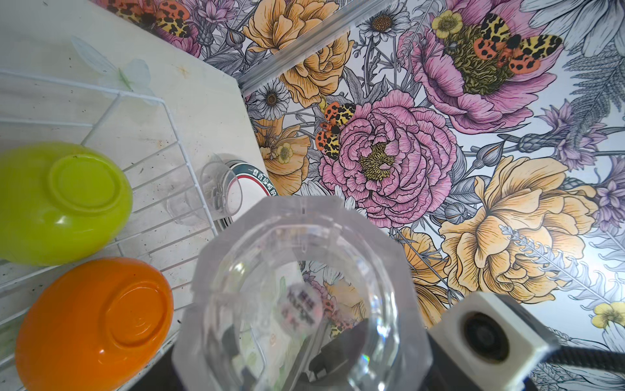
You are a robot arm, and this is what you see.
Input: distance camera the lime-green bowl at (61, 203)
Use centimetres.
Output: 17.8 cm.
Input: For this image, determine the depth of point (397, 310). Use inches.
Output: 2.6 in.
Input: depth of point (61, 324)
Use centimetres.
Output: 17.2 cm.
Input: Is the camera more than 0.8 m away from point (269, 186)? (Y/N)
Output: N.
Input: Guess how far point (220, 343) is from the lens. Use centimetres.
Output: 7.4 cm.
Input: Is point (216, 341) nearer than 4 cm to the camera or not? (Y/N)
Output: N.
